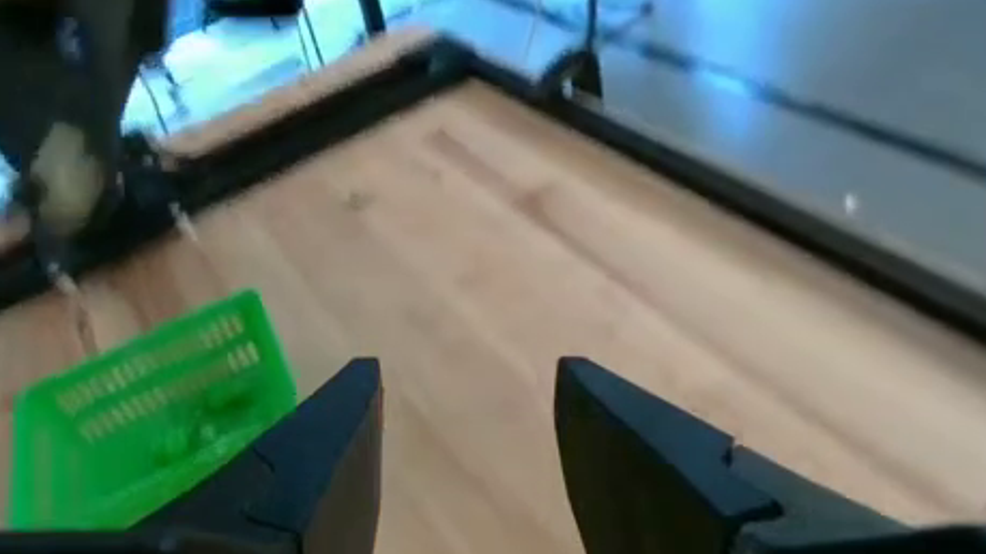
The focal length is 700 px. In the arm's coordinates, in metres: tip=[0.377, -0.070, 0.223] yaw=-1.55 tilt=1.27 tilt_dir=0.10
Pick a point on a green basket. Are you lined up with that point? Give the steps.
Green basket: at (129, 426)
Going straight down, the gripper lands: below the image
Offset right in the image ≈ -0.245 m
Offset up in the image ≈ 0.200 m
Image right, in the arm's axes = (cos(yaw), sin(yaw)) = (cos(-1.55), sin(-1.55)) = (0.021, -1.000)
Image up, in the arm's axes = (-sin(yaw), cos(yaw)) = (1.000, 0.021)
Move = offset right × image right + offset up × image up = -0.245 × (0.021, -1.000) + 0.200 × (1.000, 0.021) = (0.195, 0.249) m
New position = tip + move = (0.377, -0.070) + (0.195, 0.249) = (0.572, 0.179) m
Distance to move = √(0.195² + 0.249²) = 0.316 m
Lined up (within 0.02 m)? 0.316 ≥ 0.02, so no
